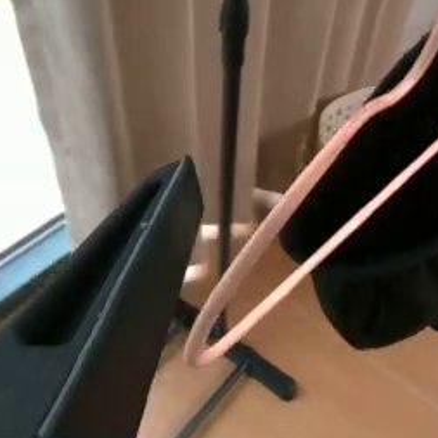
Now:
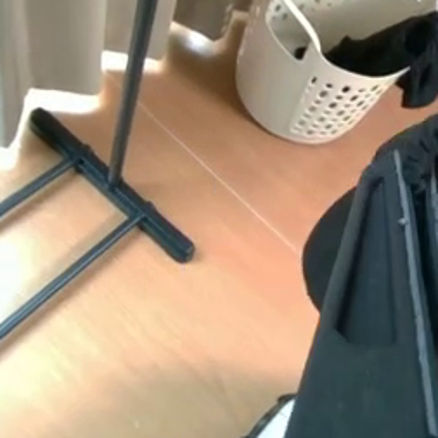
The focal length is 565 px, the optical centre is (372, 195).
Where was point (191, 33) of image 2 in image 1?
[272, 194]
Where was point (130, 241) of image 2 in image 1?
[241, 387]
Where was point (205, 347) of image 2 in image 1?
out of view
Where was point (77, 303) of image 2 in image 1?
out of view
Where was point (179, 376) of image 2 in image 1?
out of view
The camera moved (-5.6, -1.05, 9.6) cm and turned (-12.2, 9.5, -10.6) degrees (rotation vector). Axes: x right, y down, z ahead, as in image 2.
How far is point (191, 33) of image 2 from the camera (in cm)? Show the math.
In image 1: (272, 194)
Lens distortion: small
With the camera's turn undone = (272, 194) rotated by (12.2, -9.5, 10.6) degrees = (181, 40)
Parallax in x = 181 - 191 = -10 px
Pixels from centre = 181 - 372 = -191 px
Depth = (focal length × move right - pixels from centre × move ahead) / parallax = (565 × (-5.6) - (-191) × 9.6) / (-10) = (-3164 - (-1833.6)) / (-10) = -1330.4 / (-10) = 133.0 cm
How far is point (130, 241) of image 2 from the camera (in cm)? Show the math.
In image 1: (241, 387)
Lens distortion: small
With the camera's turn undone = (241, 387) rotated by (12.2, -9.5, 10.6) degrees = (123, 232)
Parallax in y = 232 - 241 = -9 px, too small to triangulate
Depth by eye ≈ 103.4 cm
